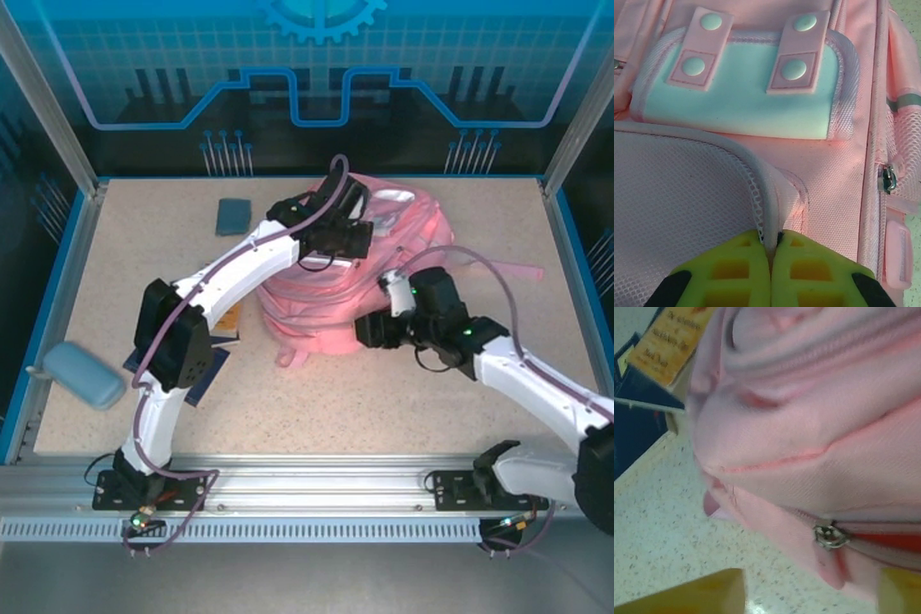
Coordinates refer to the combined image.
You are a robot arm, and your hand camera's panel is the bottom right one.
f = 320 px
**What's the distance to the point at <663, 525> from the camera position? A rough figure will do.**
32 cm.

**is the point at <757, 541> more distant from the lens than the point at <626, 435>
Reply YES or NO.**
NO.

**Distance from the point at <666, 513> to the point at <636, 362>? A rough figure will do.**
About 17 cm apart.

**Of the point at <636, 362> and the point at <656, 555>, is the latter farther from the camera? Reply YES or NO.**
NO.

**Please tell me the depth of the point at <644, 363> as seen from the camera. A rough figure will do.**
Approximately 36 cm.

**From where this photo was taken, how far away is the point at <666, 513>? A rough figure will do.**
Depth: 33 cm.

